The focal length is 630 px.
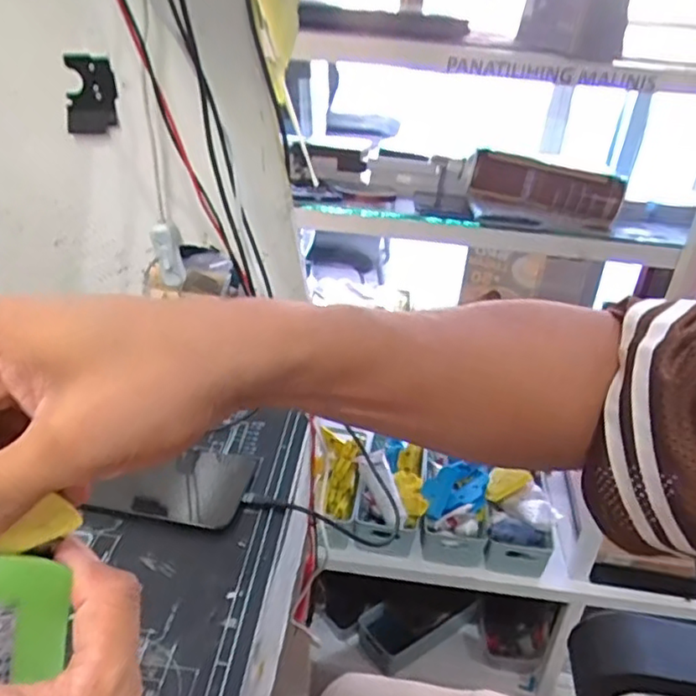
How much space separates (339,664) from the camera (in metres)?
1.177

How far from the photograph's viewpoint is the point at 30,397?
0.715ft

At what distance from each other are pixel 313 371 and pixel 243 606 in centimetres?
21.4

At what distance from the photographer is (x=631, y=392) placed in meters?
0.305

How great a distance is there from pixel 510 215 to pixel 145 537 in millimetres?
542

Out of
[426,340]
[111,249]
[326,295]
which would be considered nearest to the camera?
[426,340]

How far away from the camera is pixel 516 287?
1179mm

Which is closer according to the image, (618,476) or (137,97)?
(618,476)

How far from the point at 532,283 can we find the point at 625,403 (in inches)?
35.46

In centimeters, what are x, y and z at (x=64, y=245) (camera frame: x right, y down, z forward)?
(-24.9, -9.0, 55.3)

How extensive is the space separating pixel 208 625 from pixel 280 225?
1.020 ft

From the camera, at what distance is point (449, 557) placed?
40.22 inches

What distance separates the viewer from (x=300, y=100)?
3.787 ft

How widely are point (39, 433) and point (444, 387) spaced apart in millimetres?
175

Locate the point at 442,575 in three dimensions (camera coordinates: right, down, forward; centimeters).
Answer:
(15.3, 36.9, 102.2)

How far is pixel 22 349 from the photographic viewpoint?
211 mm

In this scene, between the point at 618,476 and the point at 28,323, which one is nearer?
the point at 28,323

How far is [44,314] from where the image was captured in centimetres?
21.7

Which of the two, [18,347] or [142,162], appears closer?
[18,347]

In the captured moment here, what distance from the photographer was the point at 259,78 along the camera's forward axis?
46.4 centimetres

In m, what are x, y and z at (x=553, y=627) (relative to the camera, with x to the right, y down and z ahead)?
(0.382, 0.520, 1.171)

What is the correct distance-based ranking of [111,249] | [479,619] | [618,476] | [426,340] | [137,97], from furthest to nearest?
[479,619] → [111,249] → [137,97] → [618,476] → [426,340]

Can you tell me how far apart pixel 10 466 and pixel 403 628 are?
1109mm
